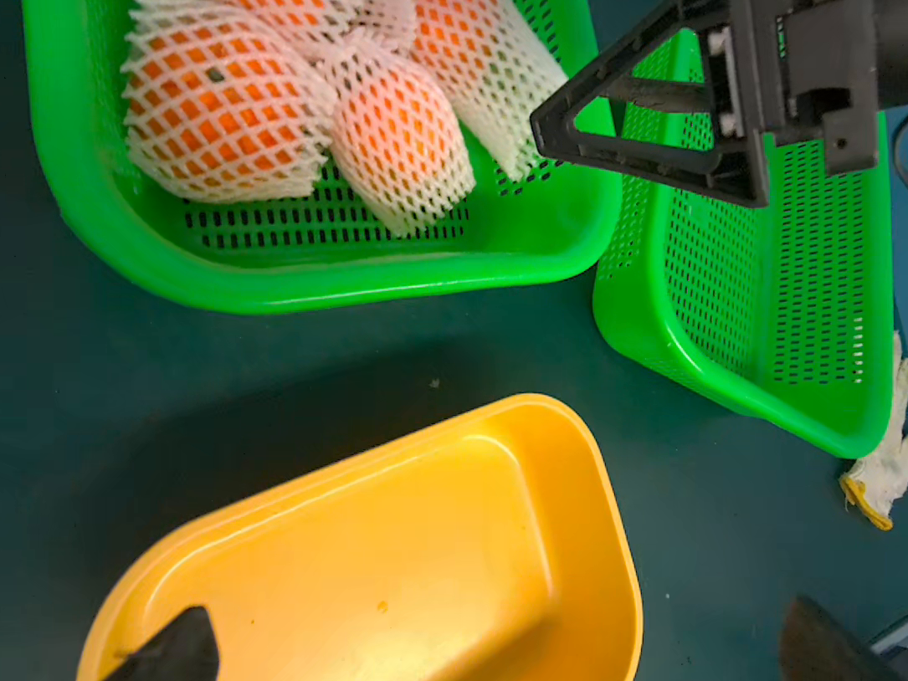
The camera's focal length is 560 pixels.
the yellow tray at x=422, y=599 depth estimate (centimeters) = 31
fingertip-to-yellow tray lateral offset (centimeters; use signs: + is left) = 4
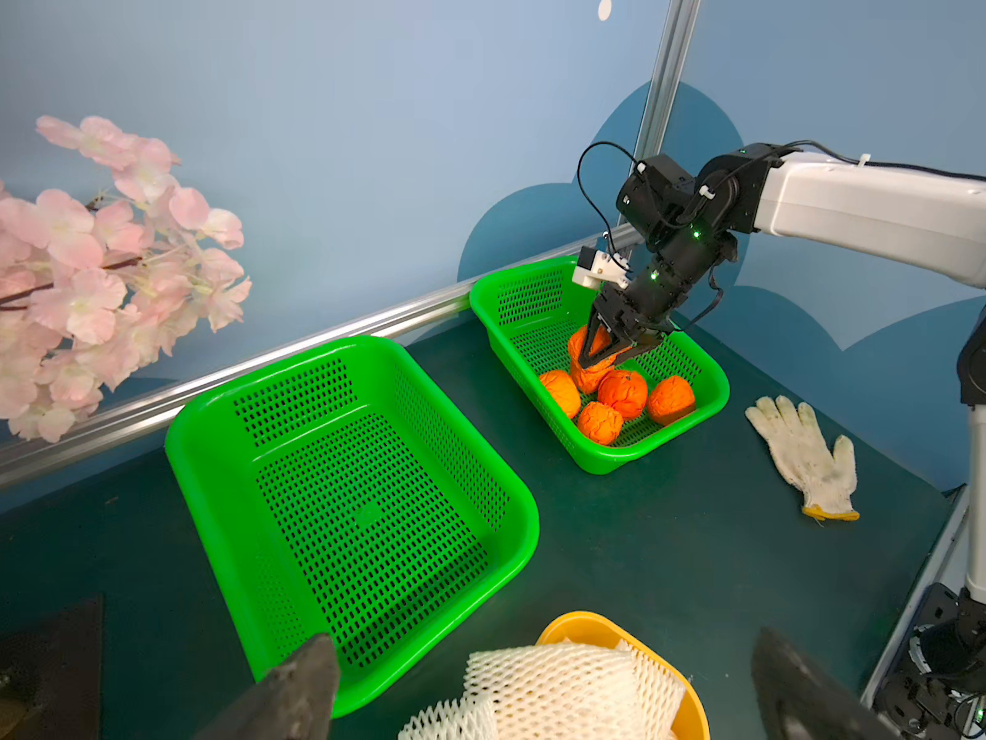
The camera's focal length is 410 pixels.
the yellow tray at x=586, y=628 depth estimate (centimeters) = 40
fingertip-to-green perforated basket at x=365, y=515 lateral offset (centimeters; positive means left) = 21
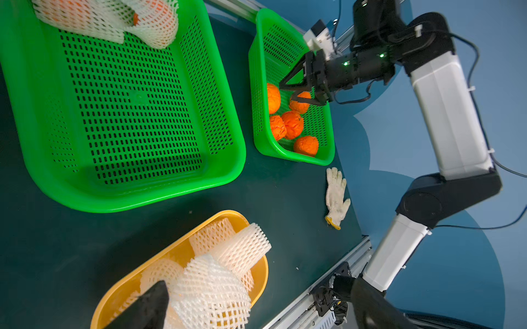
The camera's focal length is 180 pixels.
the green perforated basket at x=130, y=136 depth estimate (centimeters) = 31
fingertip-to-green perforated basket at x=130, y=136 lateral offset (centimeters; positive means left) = 22
